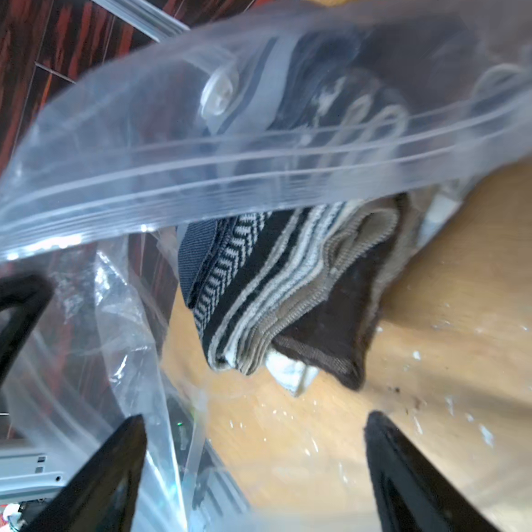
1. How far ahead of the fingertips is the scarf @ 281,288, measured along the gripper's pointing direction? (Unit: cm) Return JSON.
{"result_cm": 13.1}
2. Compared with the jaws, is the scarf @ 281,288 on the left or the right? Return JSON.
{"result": "right"}
